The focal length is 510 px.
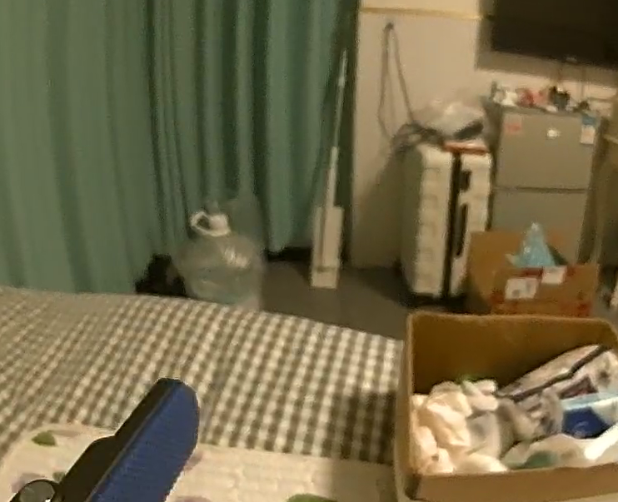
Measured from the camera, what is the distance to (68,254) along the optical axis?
157.0 centimetres

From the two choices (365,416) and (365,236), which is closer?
(365,416)

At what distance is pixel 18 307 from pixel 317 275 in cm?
159.1

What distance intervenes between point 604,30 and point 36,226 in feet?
7.364

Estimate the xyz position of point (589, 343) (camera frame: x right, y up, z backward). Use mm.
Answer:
(286, -99, -470)

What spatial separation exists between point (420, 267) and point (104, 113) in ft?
4.333

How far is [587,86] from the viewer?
75.70 inches

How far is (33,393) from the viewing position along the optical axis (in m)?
0.520

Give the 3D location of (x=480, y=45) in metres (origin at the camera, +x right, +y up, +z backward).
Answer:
(0.690, 0.861, -1.930)

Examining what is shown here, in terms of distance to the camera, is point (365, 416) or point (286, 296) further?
point (286, 296)

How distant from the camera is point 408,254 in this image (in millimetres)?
2019

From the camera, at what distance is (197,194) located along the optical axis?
7.600ft

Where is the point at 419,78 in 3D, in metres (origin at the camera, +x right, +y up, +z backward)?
(0.443, 0.720, -2.023)

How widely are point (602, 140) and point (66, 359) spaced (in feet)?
7.199

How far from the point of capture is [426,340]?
489 millimetres

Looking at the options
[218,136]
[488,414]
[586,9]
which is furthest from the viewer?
[218,136]

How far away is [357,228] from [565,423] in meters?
1.956

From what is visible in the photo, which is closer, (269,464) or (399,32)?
(269,464)

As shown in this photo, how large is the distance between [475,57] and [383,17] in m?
0.419

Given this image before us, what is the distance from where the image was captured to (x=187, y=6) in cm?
199.6

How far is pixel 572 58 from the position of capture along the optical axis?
1847mm

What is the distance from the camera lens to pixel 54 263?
1462 mm

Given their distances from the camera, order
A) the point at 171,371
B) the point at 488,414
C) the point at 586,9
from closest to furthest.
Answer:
the point at 488,414 → the point at 171,371 → the point at 586,9
